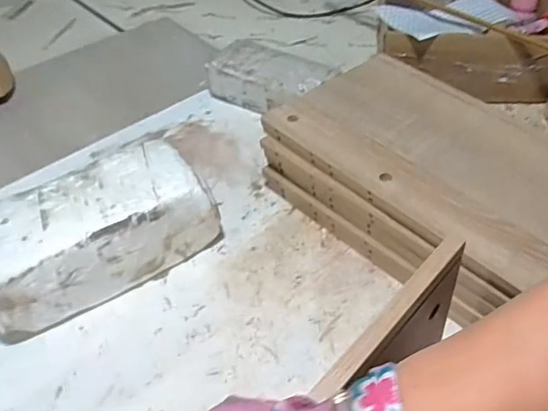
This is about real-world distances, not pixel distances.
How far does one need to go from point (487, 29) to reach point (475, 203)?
1.441 ft

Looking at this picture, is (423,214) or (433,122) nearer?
(423,214)

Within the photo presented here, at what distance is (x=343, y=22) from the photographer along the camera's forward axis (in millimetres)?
1091

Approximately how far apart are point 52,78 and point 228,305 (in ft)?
1.95

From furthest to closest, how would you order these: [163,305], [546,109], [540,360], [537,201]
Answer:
[546,109]
[163,305]
[537,201]
[540,360]

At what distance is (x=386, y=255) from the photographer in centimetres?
56.0

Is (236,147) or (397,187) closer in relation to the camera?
(397,187)

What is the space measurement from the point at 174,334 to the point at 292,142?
263 millimetres

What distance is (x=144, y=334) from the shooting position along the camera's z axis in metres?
0.58

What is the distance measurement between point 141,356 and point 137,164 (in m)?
0.21

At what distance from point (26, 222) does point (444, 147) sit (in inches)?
18.25

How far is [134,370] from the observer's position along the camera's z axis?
549 millimetres

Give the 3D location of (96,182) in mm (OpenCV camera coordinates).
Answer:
(-186, -24, 596)

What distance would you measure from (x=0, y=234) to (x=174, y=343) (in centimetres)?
20.2

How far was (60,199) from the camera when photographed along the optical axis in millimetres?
582

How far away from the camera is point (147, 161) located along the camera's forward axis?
0.61 m

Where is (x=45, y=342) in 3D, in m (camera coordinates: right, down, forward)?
(-0.238, 0.150, 0.589)

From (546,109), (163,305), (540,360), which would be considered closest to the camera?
(540,360)

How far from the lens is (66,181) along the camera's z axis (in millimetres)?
603

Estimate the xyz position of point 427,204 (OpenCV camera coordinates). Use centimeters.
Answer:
(16.9, -0.1, 51.1)

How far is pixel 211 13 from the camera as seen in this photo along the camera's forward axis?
1138 millimetres

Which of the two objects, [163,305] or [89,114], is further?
[89,114]

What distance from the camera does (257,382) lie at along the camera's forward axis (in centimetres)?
51.5
